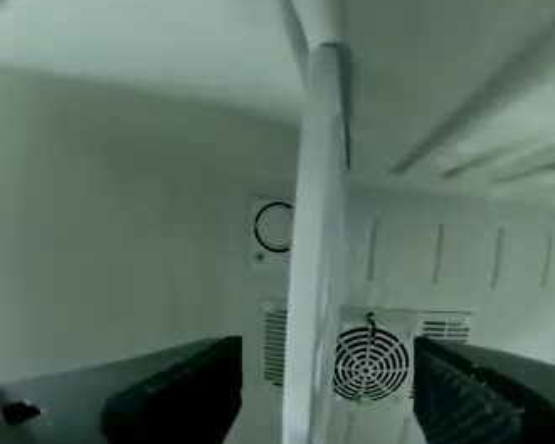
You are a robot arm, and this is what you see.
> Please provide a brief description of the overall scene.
The photograph shows a pale enclosure with smooth walls, divided by an upright white panel near the centre. The far wall has a round slotted grille, a dark ring on a pale square and some slotted vents. Two dark gripper fingers extend into view from the lower corners.
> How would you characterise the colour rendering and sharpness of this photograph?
The image has a muted greenish tint and appears somewhat soft.
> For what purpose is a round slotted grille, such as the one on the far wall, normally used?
Allowing air to pass through
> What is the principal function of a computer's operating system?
It manages the computer's hardware and provides services for running programs.
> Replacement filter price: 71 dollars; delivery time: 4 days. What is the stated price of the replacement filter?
71 dollars
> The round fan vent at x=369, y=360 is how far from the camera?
Estimated at 21cm.
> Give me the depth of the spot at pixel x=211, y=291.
It's roughly 25cm from the lens.
